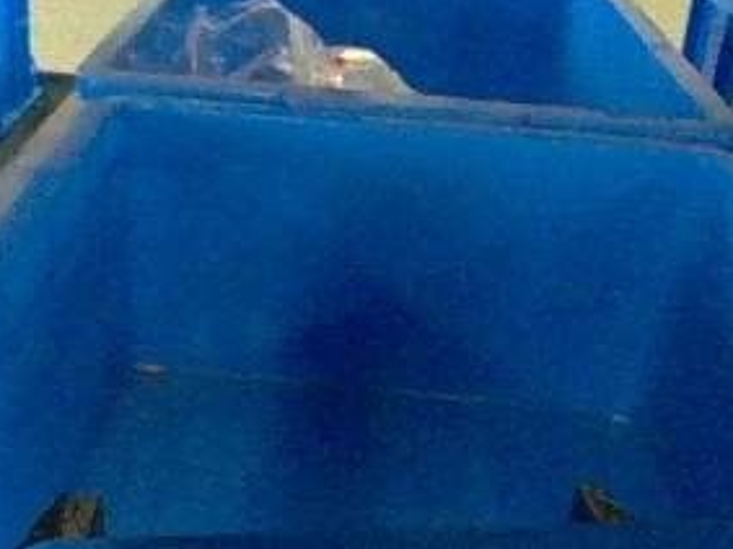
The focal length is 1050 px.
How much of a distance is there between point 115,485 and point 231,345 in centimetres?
11.3

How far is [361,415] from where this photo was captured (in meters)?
0.567

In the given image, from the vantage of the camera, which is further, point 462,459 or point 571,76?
point 571,76

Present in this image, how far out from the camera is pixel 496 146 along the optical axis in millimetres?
535

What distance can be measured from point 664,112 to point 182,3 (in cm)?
35.2

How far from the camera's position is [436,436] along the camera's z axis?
0.559 m

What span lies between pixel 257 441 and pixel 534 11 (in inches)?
22.93

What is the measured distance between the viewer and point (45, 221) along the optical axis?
403 millimetres

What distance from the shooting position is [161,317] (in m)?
0.571

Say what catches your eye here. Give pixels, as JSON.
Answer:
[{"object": "clear plastic bag", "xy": [275, 53]}, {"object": "empty blue bin", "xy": [431, 286]}]

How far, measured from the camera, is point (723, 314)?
0.497 metres

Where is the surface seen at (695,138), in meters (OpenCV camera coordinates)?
(0.164, -0.068, 0.547)

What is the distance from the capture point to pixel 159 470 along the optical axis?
51.2 cm

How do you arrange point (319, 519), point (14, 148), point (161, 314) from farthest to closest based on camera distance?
point (14, 148) → point (161, 314) → point (319, 519)

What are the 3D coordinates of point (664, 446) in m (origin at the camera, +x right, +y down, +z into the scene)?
(0.151, 0.089, 0.550)

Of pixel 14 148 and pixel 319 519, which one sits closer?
pixel 319 519

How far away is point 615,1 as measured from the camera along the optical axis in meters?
0.818

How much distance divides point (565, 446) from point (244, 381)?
0.177m
